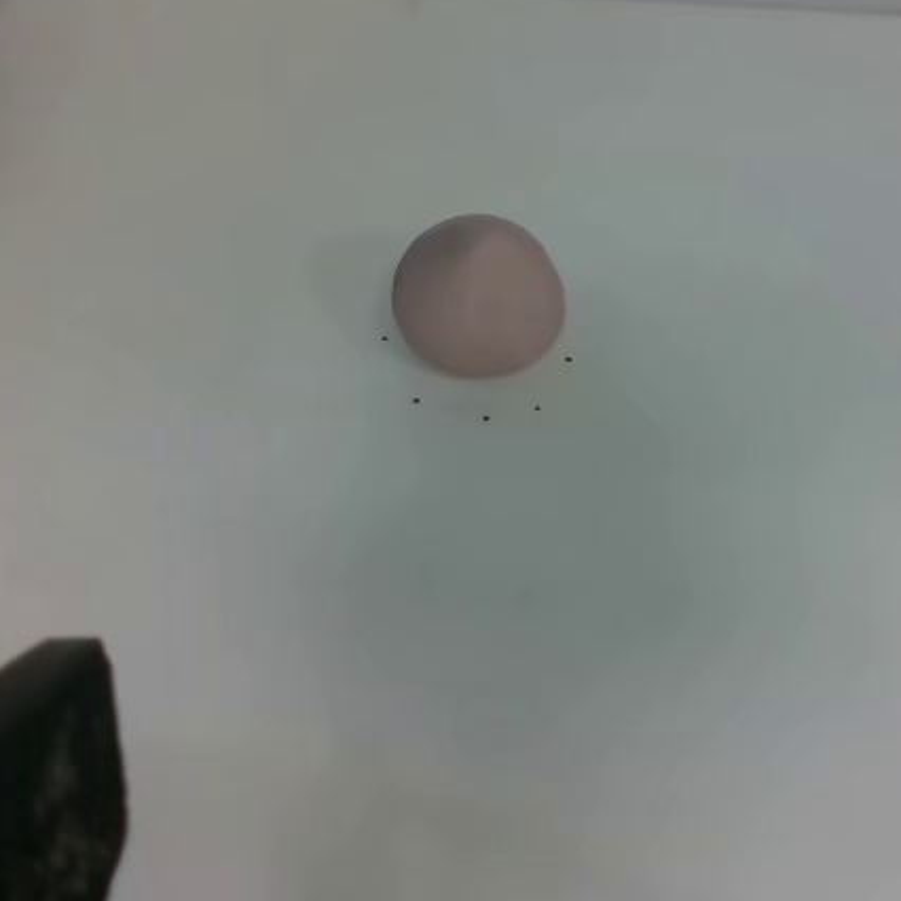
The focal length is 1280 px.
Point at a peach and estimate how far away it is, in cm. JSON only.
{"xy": [479, 295], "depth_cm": 48.1}
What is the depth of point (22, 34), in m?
0.66
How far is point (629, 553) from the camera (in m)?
0.46
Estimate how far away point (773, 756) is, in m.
0.41
